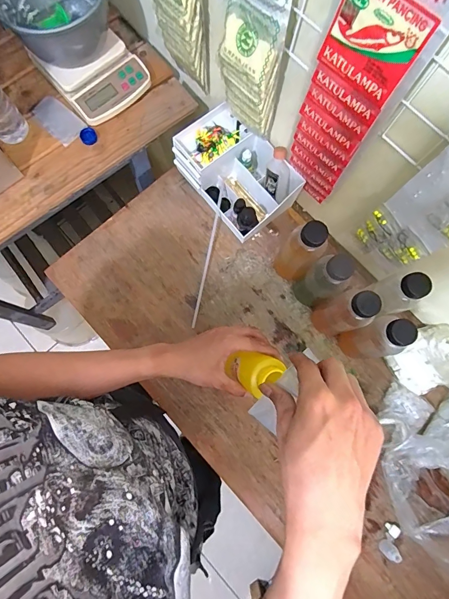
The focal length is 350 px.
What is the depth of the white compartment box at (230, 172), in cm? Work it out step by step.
Edge pixels: (194, 121), (278, 217)
Real size ≈ 25.8 cm
Apparent size = √((278 - 194)² + (217 - 121)²) = 128 px
Distance from the camera = focal length × real size / apparent size = 350 × 25.8 / 128 = 70.5 cm
